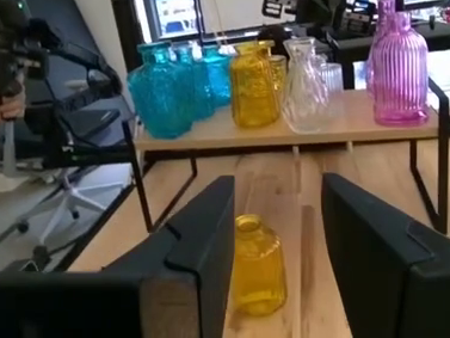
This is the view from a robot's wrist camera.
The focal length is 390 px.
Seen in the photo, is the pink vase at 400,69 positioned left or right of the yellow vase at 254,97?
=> Right
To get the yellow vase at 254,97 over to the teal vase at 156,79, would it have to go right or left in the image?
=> Left
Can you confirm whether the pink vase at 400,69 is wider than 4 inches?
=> Nope
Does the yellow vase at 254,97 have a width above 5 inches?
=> Nope
